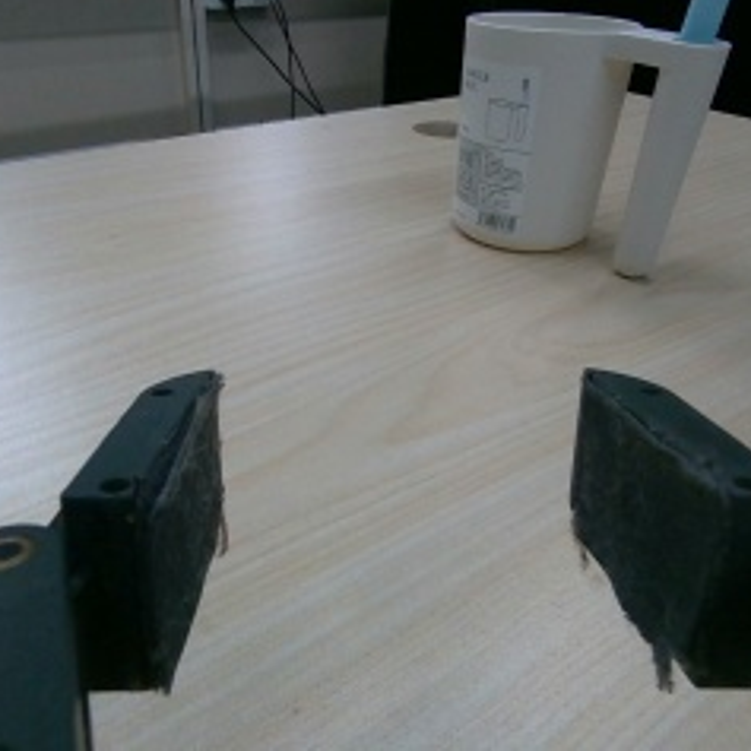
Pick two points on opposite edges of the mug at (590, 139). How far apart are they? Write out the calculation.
Actual span ≈ 9.9 cm
Endpoints: (460, 110), (688, 162)
Span in pixels = √((688 − 460)² + (162 − 110)²) = 234 px
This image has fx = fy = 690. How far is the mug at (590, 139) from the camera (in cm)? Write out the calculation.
Distance = focal length × actual span ÷ span in pixels = 690 × 9.9 ÷ 234 = 29.2 cm
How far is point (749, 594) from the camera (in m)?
0.07
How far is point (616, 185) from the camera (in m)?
0.42
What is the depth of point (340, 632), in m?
0.15
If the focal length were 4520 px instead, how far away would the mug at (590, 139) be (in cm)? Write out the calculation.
Distance = focal length × actual span ÷ span in pixels = 4520 × 9.9 ÷ 234 = 191.2 cm
